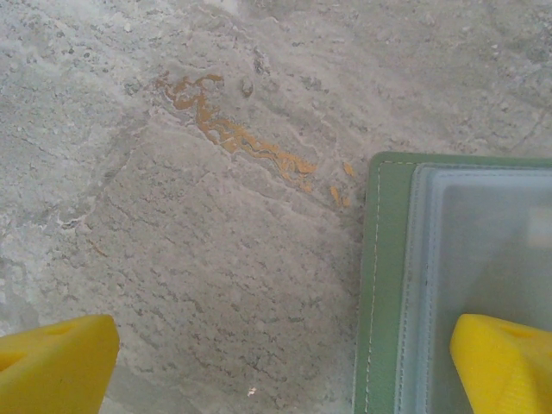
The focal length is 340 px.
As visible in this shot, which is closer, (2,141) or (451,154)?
(451,154)

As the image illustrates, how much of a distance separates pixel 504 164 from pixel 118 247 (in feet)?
0.440

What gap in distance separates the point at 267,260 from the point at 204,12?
0.097 meters

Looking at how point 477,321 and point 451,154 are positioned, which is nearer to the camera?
point 477,321

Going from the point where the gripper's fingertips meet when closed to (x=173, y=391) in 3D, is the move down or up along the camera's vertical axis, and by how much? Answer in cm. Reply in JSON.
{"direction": "down", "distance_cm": 3.0}

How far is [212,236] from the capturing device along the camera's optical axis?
12.1 centimetres

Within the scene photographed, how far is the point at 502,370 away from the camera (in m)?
0.074

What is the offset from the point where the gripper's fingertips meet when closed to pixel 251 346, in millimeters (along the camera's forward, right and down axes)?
(21, -11, 12)

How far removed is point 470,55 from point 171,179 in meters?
0.110

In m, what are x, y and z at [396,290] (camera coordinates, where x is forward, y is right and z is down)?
(0.105, 0.036, 0.026)

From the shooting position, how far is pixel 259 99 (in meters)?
0.121

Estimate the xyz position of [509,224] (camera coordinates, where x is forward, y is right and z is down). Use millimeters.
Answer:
(96, 65, 5)

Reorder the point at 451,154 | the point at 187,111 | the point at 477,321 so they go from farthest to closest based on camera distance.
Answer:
1. the point at 187,111
2. the point at 451,154
3. the point at 477,321

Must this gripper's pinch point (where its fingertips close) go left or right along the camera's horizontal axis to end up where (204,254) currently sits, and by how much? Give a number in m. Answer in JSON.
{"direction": "left", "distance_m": 0.028}

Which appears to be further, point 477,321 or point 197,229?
point 197,229

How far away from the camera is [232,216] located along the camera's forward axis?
120 mm

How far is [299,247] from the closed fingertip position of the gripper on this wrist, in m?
0.030

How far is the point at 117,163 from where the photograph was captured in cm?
13.2

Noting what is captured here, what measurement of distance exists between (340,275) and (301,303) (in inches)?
0.62

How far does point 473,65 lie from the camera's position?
107 mm

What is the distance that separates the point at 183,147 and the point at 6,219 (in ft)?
0.279

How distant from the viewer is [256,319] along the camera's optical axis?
115 millimetres

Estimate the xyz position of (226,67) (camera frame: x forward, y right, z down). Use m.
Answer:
(0.125, -0.020, -0.052)

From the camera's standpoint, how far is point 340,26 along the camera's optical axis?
0.118 m

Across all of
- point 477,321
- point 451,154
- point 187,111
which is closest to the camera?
point 477,321

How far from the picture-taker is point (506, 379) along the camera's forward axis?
0.072 metres

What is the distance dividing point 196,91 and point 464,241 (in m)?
0.105
